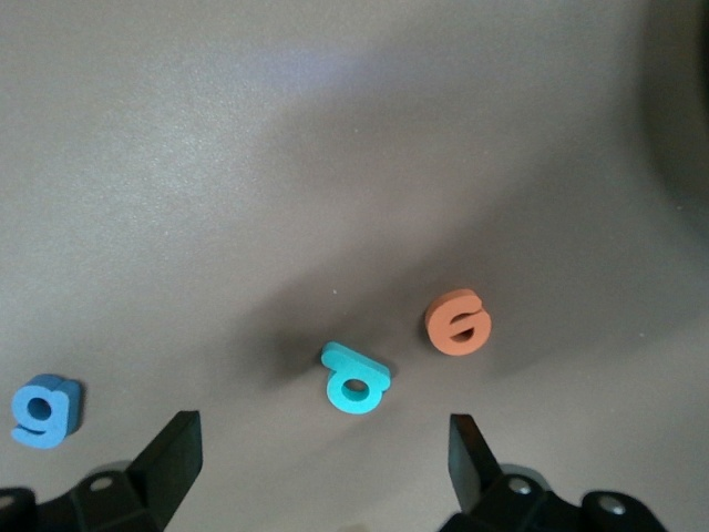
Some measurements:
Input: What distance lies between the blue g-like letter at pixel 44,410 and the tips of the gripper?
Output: approx. 13.0 cm
